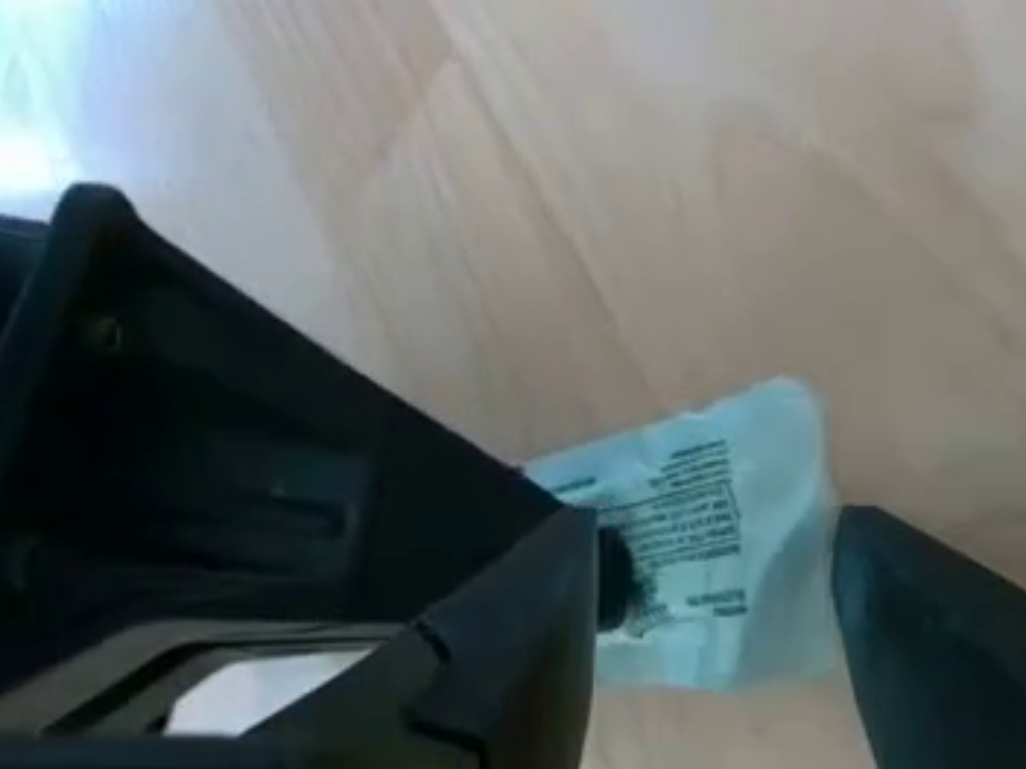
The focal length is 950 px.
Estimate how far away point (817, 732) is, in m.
0.121
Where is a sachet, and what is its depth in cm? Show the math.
Pixel: (691, 548)
Opposite edges: (665, 418), (755, 681)
Span in the image = sqrt((755 - 665)^2 + (681 - 418)^2) = 278 px
Actual span: about 3.7 cm
Depth = focal length * actual span / span in the image = 950 * 3.7 / 278 = 12.6 cm
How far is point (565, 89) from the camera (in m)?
0.138
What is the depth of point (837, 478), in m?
0.115
